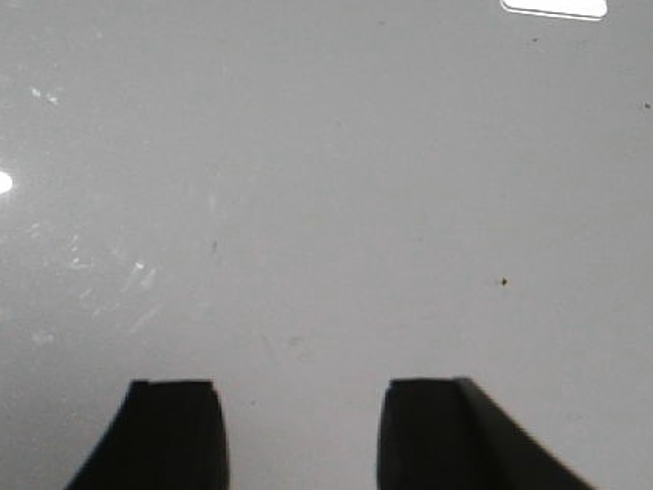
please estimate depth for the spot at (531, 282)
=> 40.6 centimeters
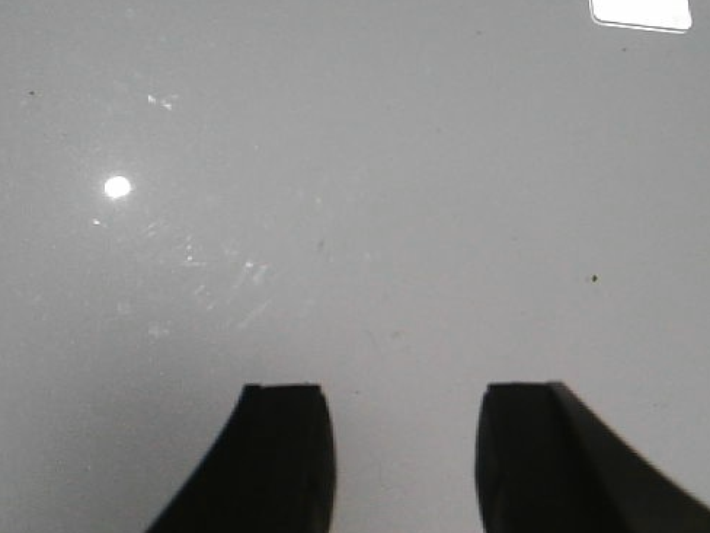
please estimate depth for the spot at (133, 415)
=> 33.8 centimeters
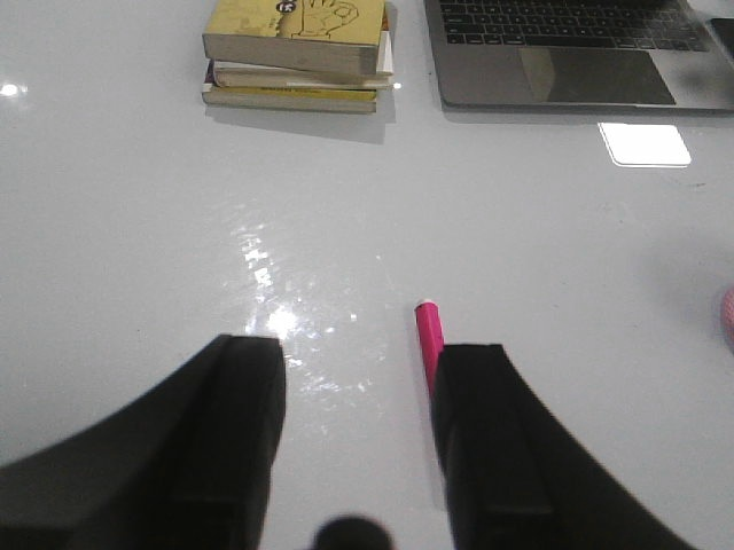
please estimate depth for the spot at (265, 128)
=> 48.8 centimeters
